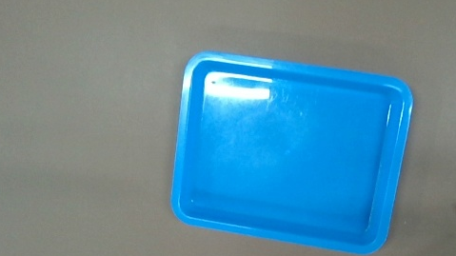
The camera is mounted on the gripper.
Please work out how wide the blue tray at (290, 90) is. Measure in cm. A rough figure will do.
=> ~33 cm
